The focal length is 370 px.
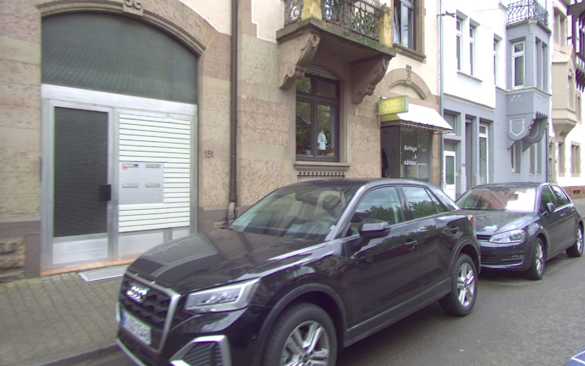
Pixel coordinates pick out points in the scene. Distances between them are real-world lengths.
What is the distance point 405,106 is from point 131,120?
6.38 meters

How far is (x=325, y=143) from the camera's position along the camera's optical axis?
30.1ft

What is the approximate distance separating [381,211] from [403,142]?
1016 centimetres

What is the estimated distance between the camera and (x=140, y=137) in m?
6.21

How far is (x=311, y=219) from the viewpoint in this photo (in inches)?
185

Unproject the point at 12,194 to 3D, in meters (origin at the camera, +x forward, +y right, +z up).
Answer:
(4.91, -3.75, -0.15)

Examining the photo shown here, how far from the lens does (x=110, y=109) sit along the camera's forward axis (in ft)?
19.3

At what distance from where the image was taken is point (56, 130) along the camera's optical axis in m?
5.37

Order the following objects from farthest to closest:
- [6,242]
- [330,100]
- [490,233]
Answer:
[330,100] > [490,233] > [6,242]

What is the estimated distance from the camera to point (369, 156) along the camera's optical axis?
383 inches

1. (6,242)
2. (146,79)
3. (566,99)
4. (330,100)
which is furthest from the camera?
(566,99)

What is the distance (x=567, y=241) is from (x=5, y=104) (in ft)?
29.5

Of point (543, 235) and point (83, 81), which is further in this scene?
point (543, 235)

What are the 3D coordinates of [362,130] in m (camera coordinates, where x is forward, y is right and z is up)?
(9.48, 1.75, 1.28)

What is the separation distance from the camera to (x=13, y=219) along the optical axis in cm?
486

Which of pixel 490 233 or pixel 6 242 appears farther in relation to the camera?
pixel 490 233

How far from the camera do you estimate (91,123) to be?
570 centimetres

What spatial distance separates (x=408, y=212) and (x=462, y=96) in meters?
10.8

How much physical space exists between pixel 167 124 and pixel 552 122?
22.2 meters

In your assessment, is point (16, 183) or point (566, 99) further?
point (566, 99)

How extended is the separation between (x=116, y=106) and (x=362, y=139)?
5.81 metres

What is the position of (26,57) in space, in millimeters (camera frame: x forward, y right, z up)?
(4992, -3646, 1658)

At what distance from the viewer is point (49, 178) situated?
5385 mm
